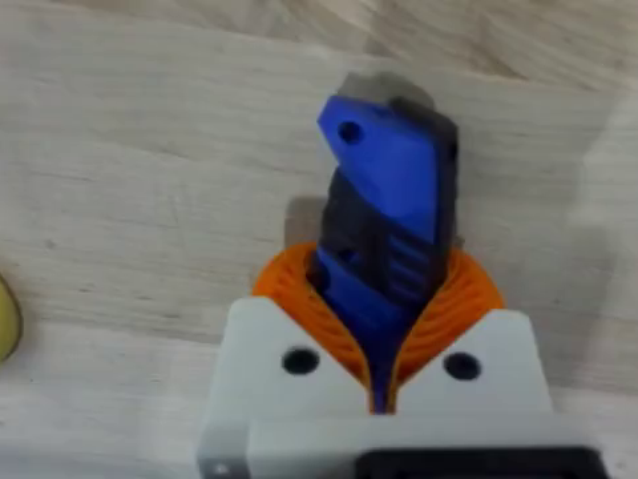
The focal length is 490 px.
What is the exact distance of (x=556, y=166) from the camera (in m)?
0.177

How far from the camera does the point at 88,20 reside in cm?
16.8

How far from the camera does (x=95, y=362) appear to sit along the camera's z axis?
0.243m

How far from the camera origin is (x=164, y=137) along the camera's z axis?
186mm

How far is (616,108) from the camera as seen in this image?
0.164 meters

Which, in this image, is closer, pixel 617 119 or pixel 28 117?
pixel 617 119

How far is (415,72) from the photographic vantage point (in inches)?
6.53

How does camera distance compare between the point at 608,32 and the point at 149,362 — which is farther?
the point at 149,362

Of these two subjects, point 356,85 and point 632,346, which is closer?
point 356,85

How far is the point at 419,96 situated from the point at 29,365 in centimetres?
22.0

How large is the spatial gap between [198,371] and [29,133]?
125 mm

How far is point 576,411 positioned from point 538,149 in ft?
0.469

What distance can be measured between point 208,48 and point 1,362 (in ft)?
0.600

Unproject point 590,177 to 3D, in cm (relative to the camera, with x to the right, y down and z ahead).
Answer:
(10.4, -2.4, 17.7)

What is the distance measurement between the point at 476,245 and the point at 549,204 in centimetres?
3.3

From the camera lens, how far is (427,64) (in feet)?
0.538

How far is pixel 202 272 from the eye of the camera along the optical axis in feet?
0.699

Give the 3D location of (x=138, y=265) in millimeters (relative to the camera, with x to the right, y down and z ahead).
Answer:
(-76, 11, 214)

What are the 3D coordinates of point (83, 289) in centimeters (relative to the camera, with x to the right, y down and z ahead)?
(-10.2, 2.2, 22.3)

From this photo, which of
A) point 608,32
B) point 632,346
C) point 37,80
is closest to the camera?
point 608,32

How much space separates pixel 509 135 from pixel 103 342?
201 millimetres

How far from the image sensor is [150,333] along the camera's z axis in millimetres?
232

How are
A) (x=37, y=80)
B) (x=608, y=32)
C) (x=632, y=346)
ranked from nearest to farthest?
(x=608, y=32), (x=37, y=80), (x=632, y=346)
